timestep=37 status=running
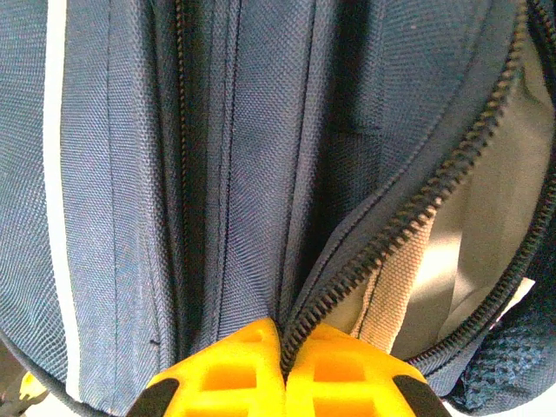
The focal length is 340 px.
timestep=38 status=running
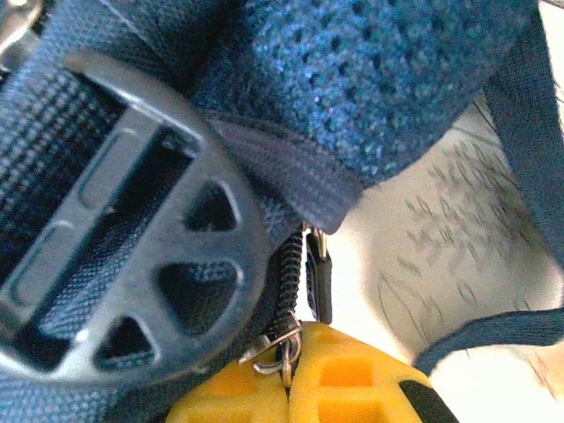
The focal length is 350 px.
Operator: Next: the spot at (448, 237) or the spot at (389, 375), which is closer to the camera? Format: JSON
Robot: {"estimate": "spot at (389, 375)"}
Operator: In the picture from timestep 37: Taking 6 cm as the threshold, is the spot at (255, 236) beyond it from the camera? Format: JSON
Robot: {"estimate": true}
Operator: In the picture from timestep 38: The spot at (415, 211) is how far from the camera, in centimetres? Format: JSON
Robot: {"estimate_cm": 11.9}
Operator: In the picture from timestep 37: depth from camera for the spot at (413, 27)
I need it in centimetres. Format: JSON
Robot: {"estimate_cm": 6.8}
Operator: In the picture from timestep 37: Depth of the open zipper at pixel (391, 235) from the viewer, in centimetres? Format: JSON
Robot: {"estimate_cm": 6.4}
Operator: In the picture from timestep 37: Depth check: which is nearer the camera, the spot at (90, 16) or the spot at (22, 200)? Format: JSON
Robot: {"estimate": "spot at (90, 16)"}
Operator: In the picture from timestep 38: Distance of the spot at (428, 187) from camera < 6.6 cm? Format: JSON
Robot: {"estimate": false}
